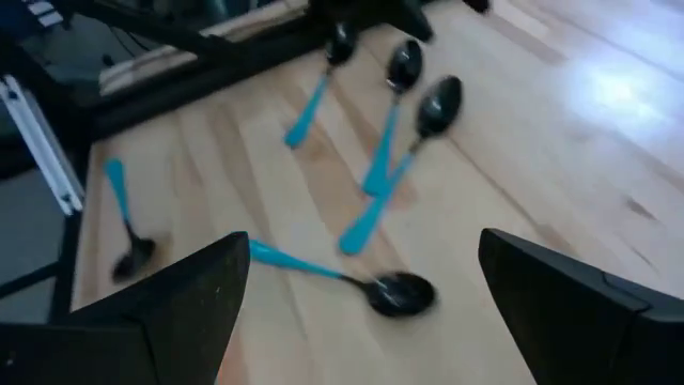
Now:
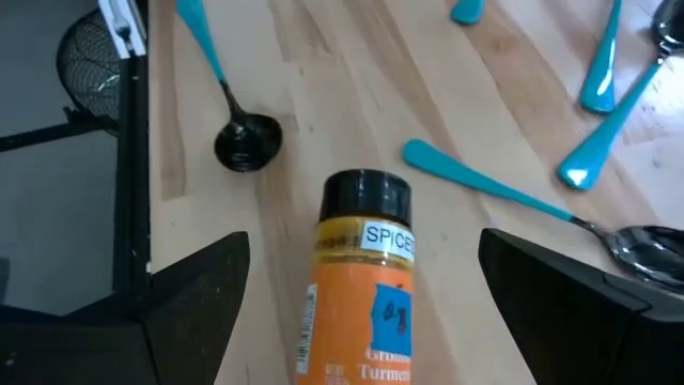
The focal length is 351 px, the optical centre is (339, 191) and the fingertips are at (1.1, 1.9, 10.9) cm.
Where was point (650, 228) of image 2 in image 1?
[399, 274]
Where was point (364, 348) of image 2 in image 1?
out of view
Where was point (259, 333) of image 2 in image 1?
out of view
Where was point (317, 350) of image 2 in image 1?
out of view
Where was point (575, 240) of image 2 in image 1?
[346, 291]
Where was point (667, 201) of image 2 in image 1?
[411, 251]
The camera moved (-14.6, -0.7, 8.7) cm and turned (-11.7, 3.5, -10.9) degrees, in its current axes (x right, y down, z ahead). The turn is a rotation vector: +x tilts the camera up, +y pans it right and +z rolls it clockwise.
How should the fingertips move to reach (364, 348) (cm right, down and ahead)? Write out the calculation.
Match in image 1: out of view, so can't triangulate
Estimated depth: about 12.3 cm
Right of the camera = (x - centre x) * depth / focal length = (364 - 339) * 12.3 / 351 = 0.9 cm
Down from the camera = (y - centre y) * depth / focal length = (348 - 191) * 12.3 / 351 = 5.5 cm
Offset = (right, down, depth) - fingertips = (0.9, 5.5, 12.3) - (1.1, 1.9, 10.9) = (-0.2, 3.6, 1.4) cm
Between the fingers? no
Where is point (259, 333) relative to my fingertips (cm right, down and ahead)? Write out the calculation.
Match in image 1: out of view, so can't triangulate
Estimated depth: about 17.2 cm
Right of the camera = (x - centre x) * depth / focal length = (259 - 339) * 17.2 / 351 = -3.9 cm
Down from the camera = (y - centre y) * depth / focal length = (333 - 191) * 17.2 / 351 = 7.0 cm
Offset = (right, down, depth) - fingertips = (-3.9, 7.0, 17.2) - (1.1, 1.9, 10.9) = (-5.0, 5.1, 6.3) cm
Between the fingers? no
